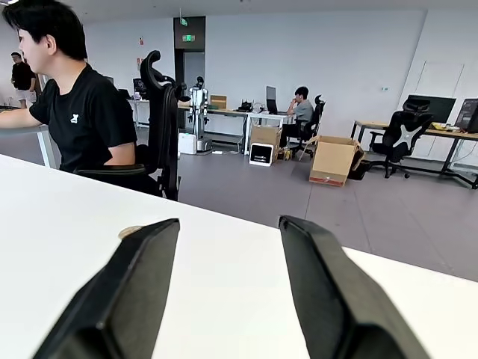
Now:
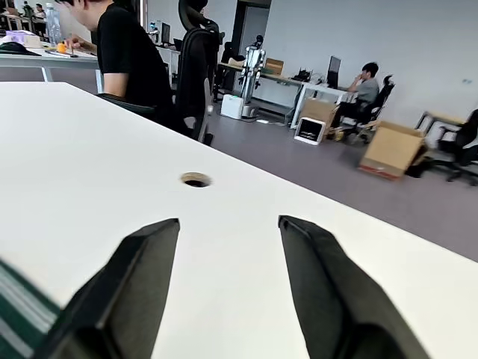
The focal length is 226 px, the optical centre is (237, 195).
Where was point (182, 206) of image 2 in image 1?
hidden
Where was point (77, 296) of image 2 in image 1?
on the gripper
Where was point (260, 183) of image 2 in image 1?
[203, 223]
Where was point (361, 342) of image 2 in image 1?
on the gripper
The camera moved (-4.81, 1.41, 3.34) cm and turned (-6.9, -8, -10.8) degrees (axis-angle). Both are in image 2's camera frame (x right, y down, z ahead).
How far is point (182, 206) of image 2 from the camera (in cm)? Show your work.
In image 1: hidden, so can't triangulate
Depth ≈ 29.8 cm
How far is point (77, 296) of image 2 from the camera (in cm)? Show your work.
In image 1: it moves with the camera, so can't triangulate
Depth ≈ 5.6 cm
